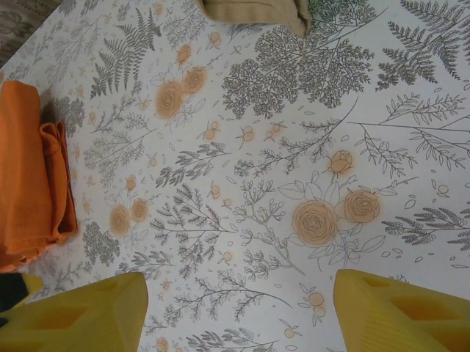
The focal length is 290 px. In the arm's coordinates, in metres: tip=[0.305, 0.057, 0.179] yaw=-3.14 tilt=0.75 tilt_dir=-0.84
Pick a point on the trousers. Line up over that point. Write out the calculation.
Trousers: pixel (29, 176)
Spot straight below the gripper: (345, 235)
Error right in the image ~ -0.421 m
Error up in the image ~ 0.072 m
Image right, in the arm's axes = (cos(yaw), sin(yaw)) = (cos(-3.14), sin(-3.14)) = (-1.000, -0.002)
Image up, in the arm's axes = (-sin(yaw), cos(yaw)) = (0.002, -1.000)
Move = error right * image right + error up * image up = -0.421 * (-1.000, -0.002) + 0.072 * (0.002, -1.000) = (0.421, -0.071) m
Goal = tip + move = (0.305, 0.057) + (0.421, -0.071) = (0.726, -0.014) m
Length of the move = sqrt(0.421**2 + (-0.071)**2) = 0.427 m
Lined up before the move (within 0.02 m)? 0.427 >= 0.02, so no
